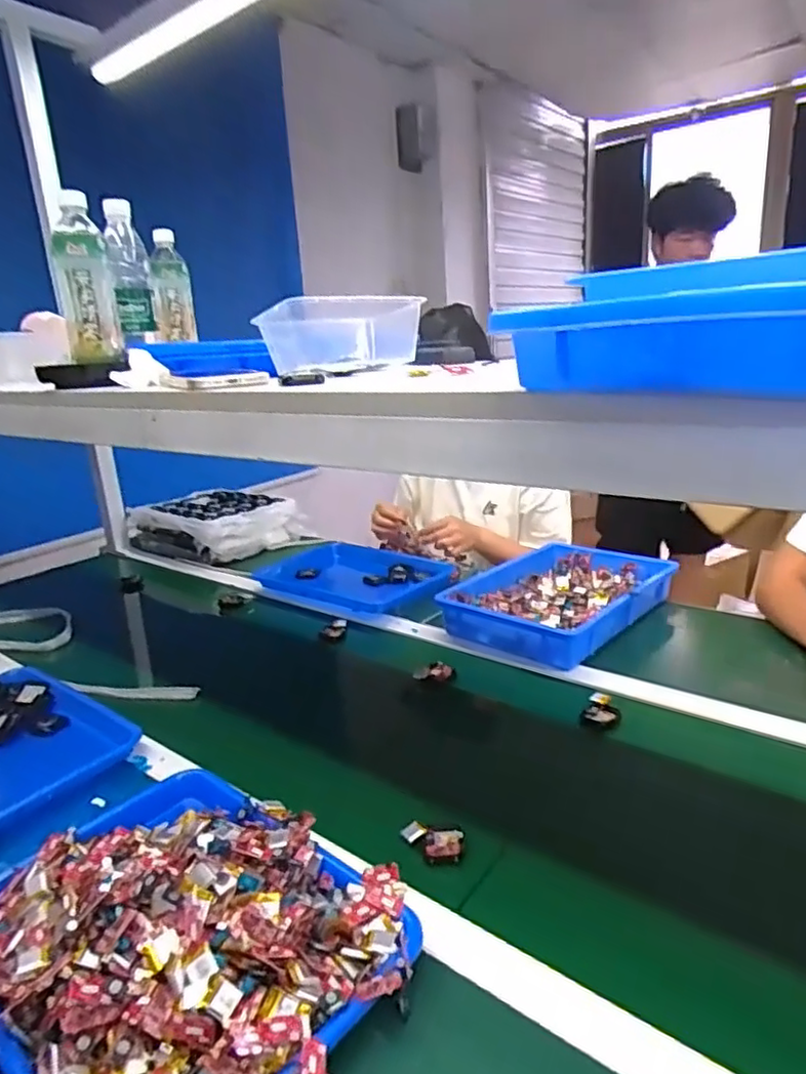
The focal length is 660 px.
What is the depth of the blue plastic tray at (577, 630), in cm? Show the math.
Edge pixels: (439, 594), (634, 624)
True size ≈ 32.7 cm
Apparent size = √((634 − 439)² + (624 − 594)²) = 197 px
Distance = focal length × true size ÷ apparent size = 660 × 32.7 ÷ 197 = 109.6 cm
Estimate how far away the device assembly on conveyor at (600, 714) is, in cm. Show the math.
Edge pixels: (580, 714), (621, 714)
True size ≈ 5.0 cm
Apparent size = 621 − 580 = 41 px
Distance = focal length × true size ÷ apparent size = 660 × 5.0 ÷ 41 = 80.5 cm
